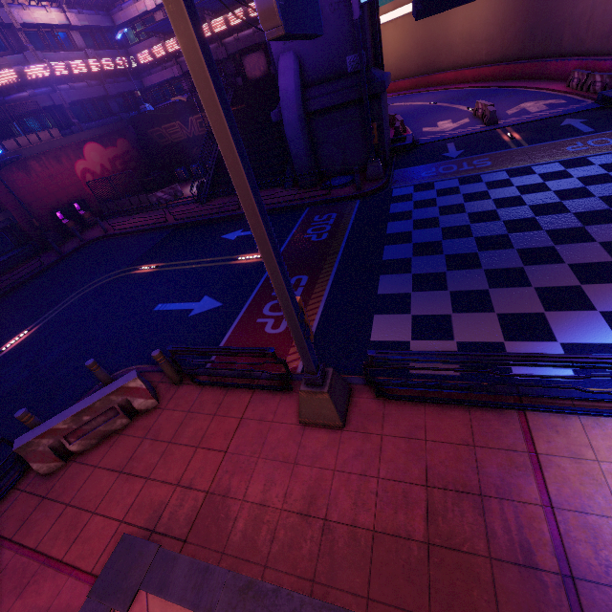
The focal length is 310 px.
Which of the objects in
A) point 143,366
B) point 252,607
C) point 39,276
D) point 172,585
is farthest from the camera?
point 39,276

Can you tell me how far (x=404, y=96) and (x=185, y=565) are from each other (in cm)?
4724

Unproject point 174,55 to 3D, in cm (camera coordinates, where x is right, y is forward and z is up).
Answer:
(-1215, 2827, 2310)

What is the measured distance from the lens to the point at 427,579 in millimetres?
3705

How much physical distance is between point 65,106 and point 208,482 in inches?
1214

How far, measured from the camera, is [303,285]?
9938mm

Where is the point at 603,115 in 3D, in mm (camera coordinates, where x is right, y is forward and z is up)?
(14716, 15117, 9425)

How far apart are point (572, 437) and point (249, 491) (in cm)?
501

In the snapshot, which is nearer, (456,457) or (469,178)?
(456,457)

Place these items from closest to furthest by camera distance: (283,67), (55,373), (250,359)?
(250,359)
(55,373)
(283,67)

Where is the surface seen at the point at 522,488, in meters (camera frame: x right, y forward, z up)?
(2.95, 4.17, -2.48)

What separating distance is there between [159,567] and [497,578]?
455 cm

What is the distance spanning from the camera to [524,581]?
3.49 metres

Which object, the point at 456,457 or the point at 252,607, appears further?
the point at 456,457

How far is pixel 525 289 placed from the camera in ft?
24.0

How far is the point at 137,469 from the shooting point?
594 cm

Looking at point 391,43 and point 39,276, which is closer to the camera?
point 39,276

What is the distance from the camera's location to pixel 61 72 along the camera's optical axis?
910 inches

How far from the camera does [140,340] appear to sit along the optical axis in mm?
9836

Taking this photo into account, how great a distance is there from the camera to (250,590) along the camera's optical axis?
404cm

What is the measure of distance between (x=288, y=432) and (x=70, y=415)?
15.0ft

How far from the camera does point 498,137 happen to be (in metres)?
16.6

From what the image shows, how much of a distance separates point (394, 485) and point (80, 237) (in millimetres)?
24547
